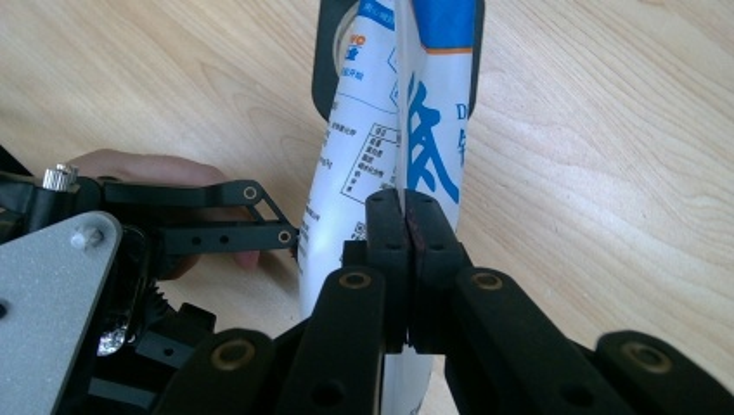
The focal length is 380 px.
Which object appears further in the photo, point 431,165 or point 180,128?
point 180,128

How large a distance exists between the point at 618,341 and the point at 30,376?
0.127 meters

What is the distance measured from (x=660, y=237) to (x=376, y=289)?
250 millimetres

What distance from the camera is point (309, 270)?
138 mm

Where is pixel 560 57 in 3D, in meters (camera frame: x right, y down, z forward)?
(0.124, -0.096, 0.240)

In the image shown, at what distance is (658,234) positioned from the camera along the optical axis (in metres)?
0.238

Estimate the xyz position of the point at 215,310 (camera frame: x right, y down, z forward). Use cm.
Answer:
(-10.4, 7.1, 25.9)

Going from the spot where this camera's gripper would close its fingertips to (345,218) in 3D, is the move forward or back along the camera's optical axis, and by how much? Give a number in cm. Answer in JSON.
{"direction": "forward", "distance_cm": 2.0}

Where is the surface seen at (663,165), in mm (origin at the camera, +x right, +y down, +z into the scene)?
(189, -27, 237)

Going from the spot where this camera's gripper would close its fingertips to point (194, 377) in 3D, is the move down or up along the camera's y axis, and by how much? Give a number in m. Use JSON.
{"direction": "down", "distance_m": 0.017}

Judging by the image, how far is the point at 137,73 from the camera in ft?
0.852

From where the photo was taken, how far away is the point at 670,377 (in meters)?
0.053

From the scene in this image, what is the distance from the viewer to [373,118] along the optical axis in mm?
126

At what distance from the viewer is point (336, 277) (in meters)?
0.073

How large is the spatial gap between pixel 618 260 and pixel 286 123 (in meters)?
0.234

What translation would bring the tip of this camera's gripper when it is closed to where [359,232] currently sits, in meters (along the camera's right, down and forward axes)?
(-0.011, 0.002, 0.019)

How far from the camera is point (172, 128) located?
259 millimetres

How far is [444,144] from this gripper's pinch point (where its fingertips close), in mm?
38

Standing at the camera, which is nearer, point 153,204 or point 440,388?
point 153,204

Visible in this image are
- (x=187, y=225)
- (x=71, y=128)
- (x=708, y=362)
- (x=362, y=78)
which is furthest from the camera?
(x=71, y=128)

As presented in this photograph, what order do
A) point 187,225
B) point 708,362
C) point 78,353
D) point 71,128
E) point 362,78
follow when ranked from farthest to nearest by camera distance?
point 71,128 → point 708,362 → point 187,225 → point 362,78 → point 78,353

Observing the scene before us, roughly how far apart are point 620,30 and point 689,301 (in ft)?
0.585

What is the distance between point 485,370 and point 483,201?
0.195 m

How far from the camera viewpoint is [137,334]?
0.468 feet

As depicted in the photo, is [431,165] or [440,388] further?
[440,388]

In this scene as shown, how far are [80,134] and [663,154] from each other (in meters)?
0.392

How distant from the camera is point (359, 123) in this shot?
12.7 cm
